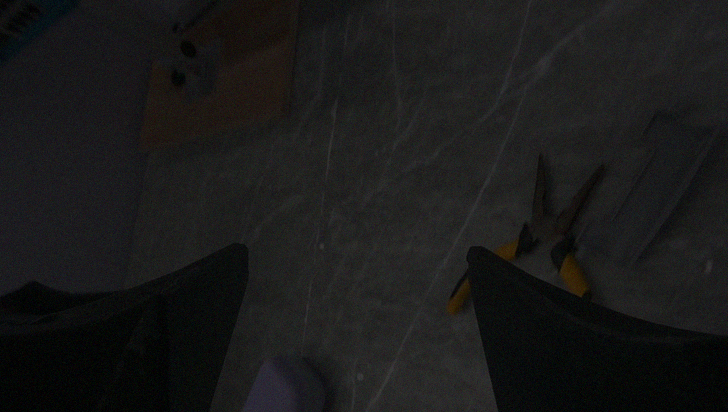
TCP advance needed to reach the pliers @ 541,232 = 8.2 centimeters
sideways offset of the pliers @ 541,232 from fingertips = 13.3 centimeters to the right
